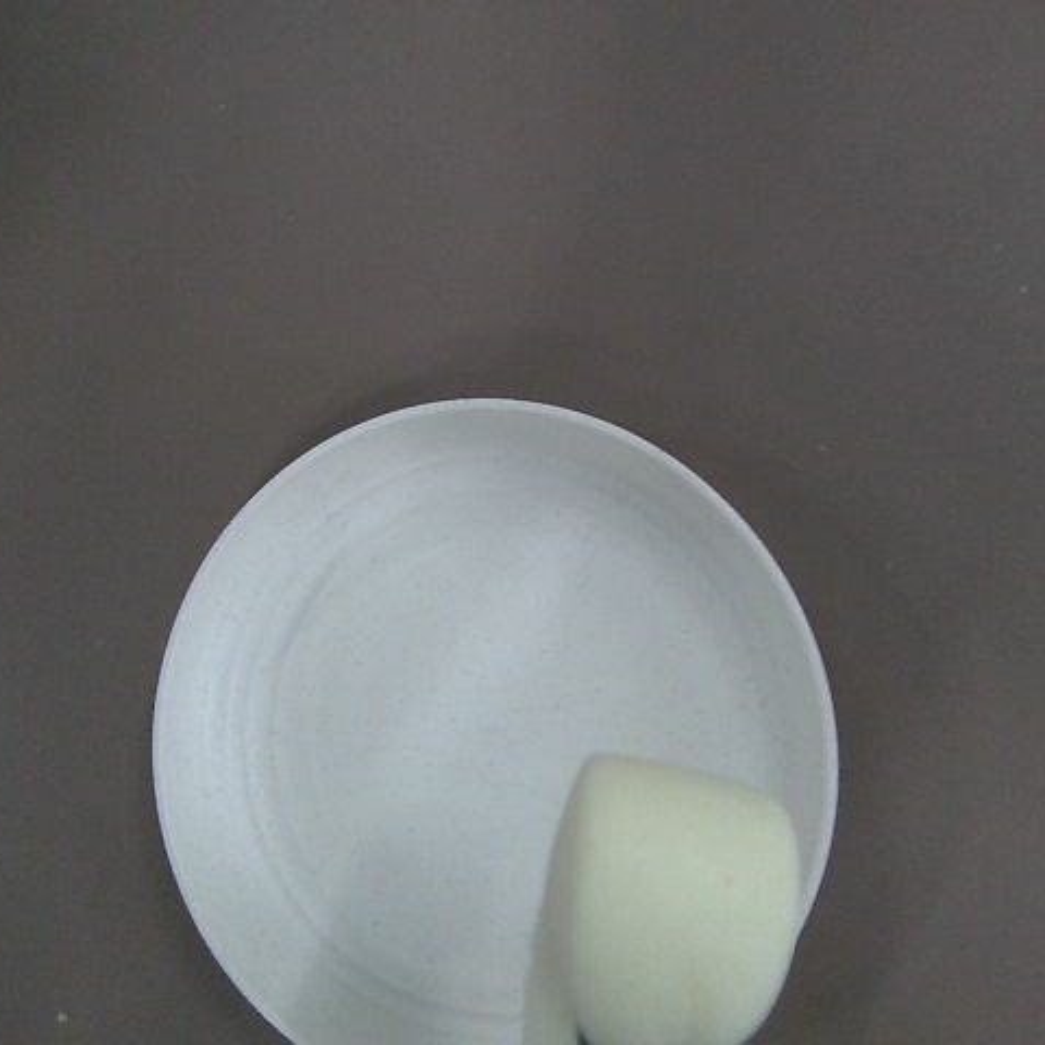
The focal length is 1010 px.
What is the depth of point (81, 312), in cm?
35.1
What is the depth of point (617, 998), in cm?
13.6
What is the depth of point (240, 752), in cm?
31.2
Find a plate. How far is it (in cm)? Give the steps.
Location: (480, 593)
Edge pixels: (171, 860), (779, 573)
Span in the image = √((779 - 171)² + (860 - 573)²) = 672 px
Actual span ≈ 19.6 cm
Distance = focal length × actual span / span in the image = 1010 × 19.6 / 672 = 29.5 cm
